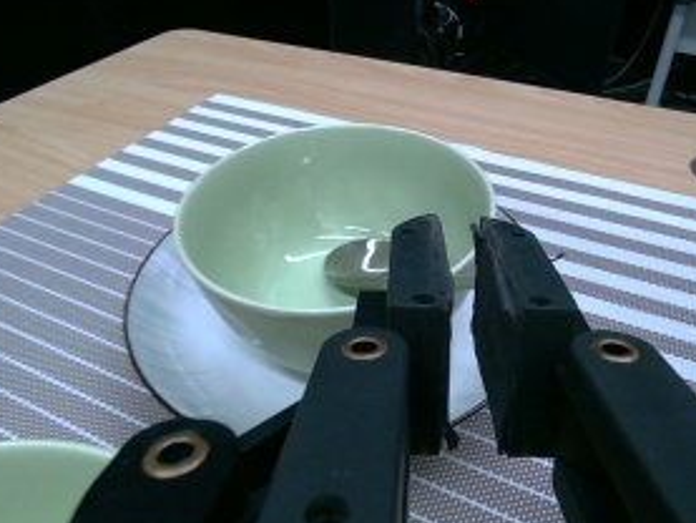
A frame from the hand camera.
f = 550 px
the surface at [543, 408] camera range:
7.8 centimetres
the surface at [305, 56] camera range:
52.5 centimetres
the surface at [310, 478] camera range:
5.2 centimetres
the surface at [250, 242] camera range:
25.0 centimetres
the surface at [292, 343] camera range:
18.4 centimetres
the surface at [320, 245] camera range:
26.7 centimetres
